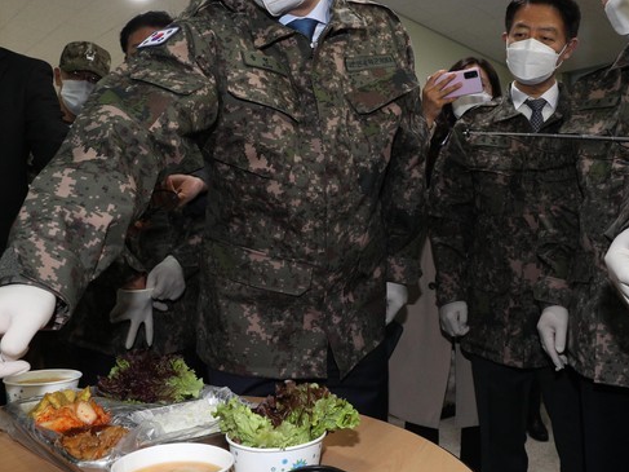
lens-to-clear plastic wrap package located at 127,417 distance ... 84 cm
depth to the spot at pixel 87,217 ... 76 cm
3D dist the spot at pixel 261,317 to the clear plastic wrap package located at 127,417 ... 27 cm
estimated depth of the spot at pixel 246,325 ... 106 cm
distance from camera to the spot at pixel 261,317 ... 107 cm
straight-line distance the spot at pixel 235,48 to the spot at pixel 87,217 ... 40 cm
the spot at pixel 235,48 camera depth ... 107 cm
